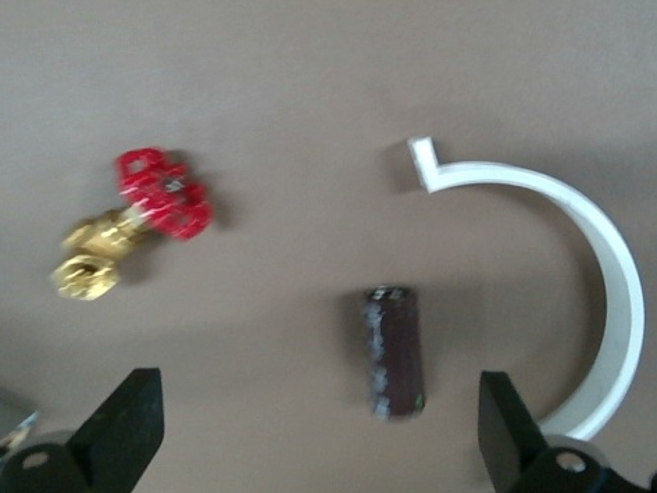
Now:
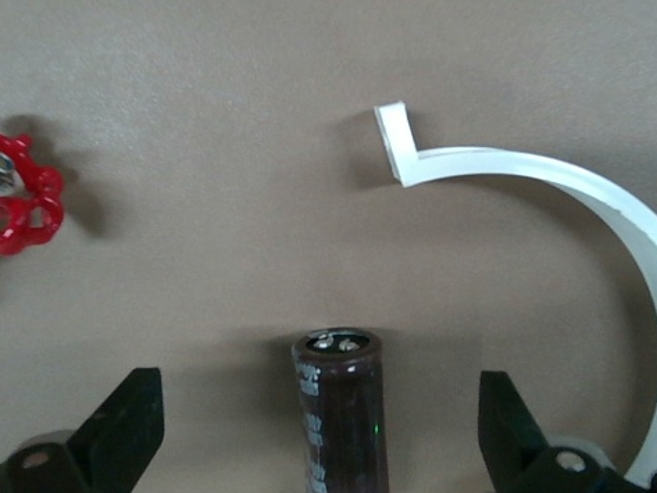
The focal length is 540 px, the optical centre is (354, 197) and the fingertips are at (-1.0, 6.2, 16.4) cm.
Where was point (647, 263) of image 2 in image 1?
[594, 241]
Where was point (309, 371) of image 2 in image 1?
[370, 313]
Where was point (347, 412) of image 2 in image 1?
[396, 341]
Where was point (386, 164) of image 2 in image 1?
[416, 177]
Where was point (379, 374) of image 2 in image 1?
[416, 314]
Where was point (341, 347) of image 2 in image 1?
[391, 297]
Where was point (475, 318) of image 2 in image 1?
[478, 277]
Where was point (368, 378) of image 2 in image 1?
[409, 317]
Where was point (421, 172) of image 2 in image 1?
[440, 183]
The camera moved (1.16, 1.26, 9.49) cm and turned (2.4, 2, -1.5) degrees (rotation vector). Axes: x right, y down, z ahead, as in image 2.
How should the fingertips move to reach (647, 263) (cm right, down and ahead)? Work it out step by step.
Match in image 1: (594, 241)
Lens distortion: small
Without the rotation = (594, 241) rotated by (-2.4, -2, 1.5) degrees = (571, 269)
Disparity in x = 571 - 647 = -76 px
Pixels from centre = 571 - 354 = 217 px
Depth = (focal length × move right - pixels from centre × move ahead) / disparity = (540 × 1.16 - 217 × 9.49) / (-76) = (626.4 - 2059.33) / (-76) = -1432.93 / (-76) = 18.9 cm
Right of the camera = (x - centre x) × depth / focal length = (647 - 354) × 18.9 / 540 = 10.3 cm
Down from the camera = (y - centre y) × depth / focal length = (263 - 197) × 18.9 / 540 = 2.3 cm
Offset = (right, down, depth) - fingertips = (10.3, 2.3, 18.9) - (-1.0, 6.2, 16.4) = (11.3, -3.9, 2.5) cm
Between the fingers? no
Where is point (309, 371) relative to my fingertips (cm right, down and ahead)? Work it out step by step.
Match in image 1: (370, 313)
Lens distortion: small
Without the rotation = (370, 313) rotated by (-2.4, -2, 1.5) degrees = (348, 337)
Disparity in x = 348 - 309 = 39 px
Pixels from centre = 348 - 354 = -6 px
Depth = (focal length × move right - pixels from centre × move ahead) / disparity = (540 × 1.16 - (-6) × 9.49) / 39 = (626.4 - (-56.94)) / 39 = 683.34 / 39 = 17.5 cm
Right of the camera = (x - centre x) × depth / focal length = (309 - 354) × 17.5 / 540 = -1.5 cm
Down from the camera = (y - centre y) × depth / focal length = (371 - 197) × 17.5 / 540 = 5.6 cm
Offset = (right, down, depth) - fingertips = (-1.5, 5.6, 17.5) - (-1.0, 6.2, 16.4) = (-0.5, -0.6, 1.1) cm
Between the fingers? maybe
